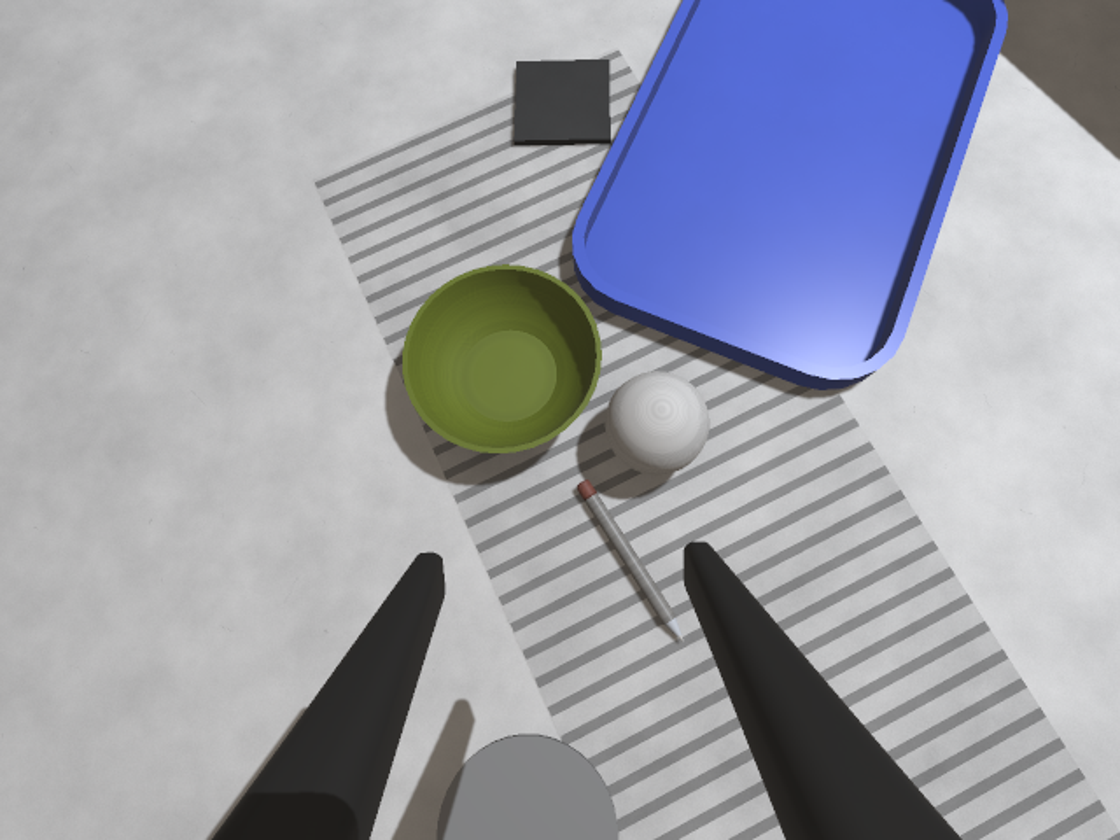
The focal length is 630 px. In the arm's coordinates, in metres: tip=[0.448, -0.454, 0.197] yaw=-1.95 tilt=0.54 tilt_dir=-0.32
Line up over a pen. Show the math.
Pen: at (629, 557)
Where the gripper would land: (575, 577)
Error right in the image: about 0.030 m
Error up in the image: about 0.010 m
Image right, in the arm's axes = (cos(yaw), sin(yaw)) = (cos(-1.95), sin(-1.95)) = (-0.370, -0.929)
Image up, in the arm's axes = (-sin(yaw), cos(yaw)) = (0.929, -0.370)
Move = error right * image right + error up * image up = 0.030 * (-0.370, -0.929) + 0.010 * (0.929, -0.370) = (-0.002, -0.032) m
Target = tip + move = (0.448, -0.454) + (-0.002, -0.032) = (0.446, -0.486) m
Length of the move = sqrt((-0.002)^2 + (-0.032)^2) = 0.032 m
Lined up to begin with (within 0.02 m)? 0.032 >= 0.02, so no
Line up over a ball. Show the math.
Ball: at (657, 422)
Where the gripper would land: (575, 577)
Error right in the image: about 0.046 m
Error up in the image: about 0.073 m
Image right, in the arm's axes = (cos(yaw), sin(yaw)) = (cos(-1.95), sin(-1.95)) = (-0.370, -0.929)
Image up, in the arm's axes = (-sin(yaw), cos(yaw)) = (0.929, -0.370)
Move = error right * image right + error up * image up = 0.046 * (-0.370, -0.929) + 0.073 * (0.929, -0.370) = (0.051, -0.070) m
Target = tip + move = (0.448, -0.454) + (0.051, -0.070) = (0.499, -0.524) m
Length of the move = sqrt(0.051^2 + (-0.070)^2) = 0.087 m
Lined up to begin with (within 0.02 m)? 0.087 >= 0.02, so no
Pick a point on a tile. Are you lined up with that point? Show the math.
Tile: at (562, 102)
Where the gripper would land: (575, 577)
Error right in the image: about 0.005 m, after correcting for the viewing angle (in raw pixels, the point is left of the landing spot)
Error up in the image: about 0.315 m
Image right, in the arm's axes = (cos(yaw), sin(yaw)) = (cos(-1.95), sin(-1.95)) = (-0.370, -0.929)
Image up, in the arm's axes = (-sin(yaw), cos(yaw)) = (0.929, -0.370)
Move = error right * image right + error up * image up = 0.005 * (-0.370, -0.929) + 0.315 * (0.929, -0.370) = (0.291, -0.121) m
Target = tip + move = (0.448, -0.454) + (0.291, -0.121) = (0.739, -0.575) m
Length of the move = sqrt(0.291^2 + (-0.121)^2) = 0.315 m
Lined up (within 0.02 m)? 0.315 >= 0.02, so no
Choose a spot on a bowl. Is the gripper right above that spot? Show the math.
Bowl: at (501, 359)
Where the gripper would land: (575, 577)
Error right in the image: about -0.039 m
Error up in the image: about 0.131 m
Image right, in the arm's axes = (cos(yaw), sin(yaw)) = (cos(-1.95), sin(-1.95)) = (-0.370, -0.929)
Image up, in the arm's axes = (-sin(yaw), cos(yaw)) = (0.929, -0.370)
Move = error right * image right + error up * image up = -0.039 * (-0.370, -0.929) + 0.131 * (0.929, -0.370) = (0.136, -0.012) m
Target = tip + move = (0.448, -0.454) + (0.136, -0.012) = (0.584, -0.466) m
Length of the move = sqrt(0.136^2 + (-0.012)^2) = 0.137 m
Lined up (within 0.02 m)? 0.137 >= 0.02, so no
